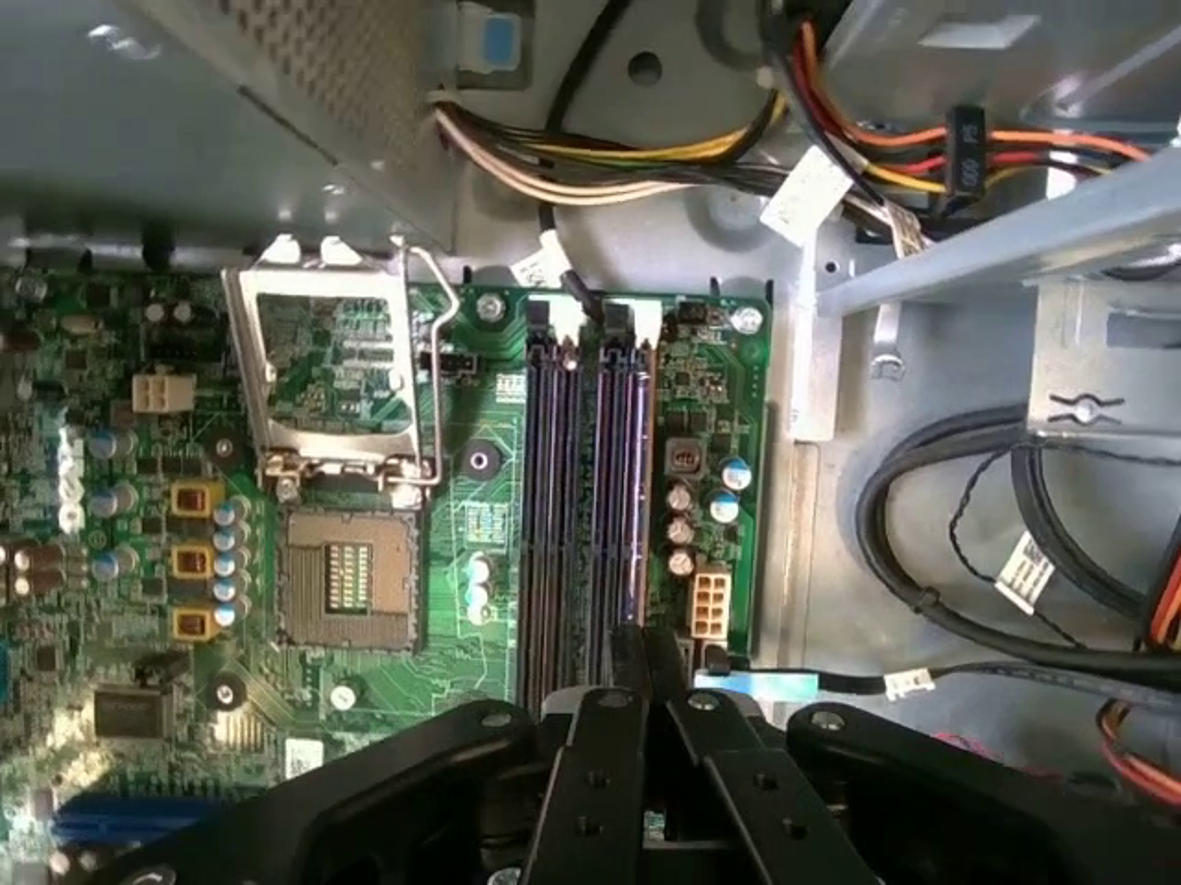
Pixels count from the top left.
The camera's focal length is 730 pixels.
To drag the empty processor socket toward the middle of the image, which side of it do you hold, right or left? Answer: Right
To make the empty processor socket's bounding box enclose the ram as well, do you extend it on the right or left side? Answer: Right
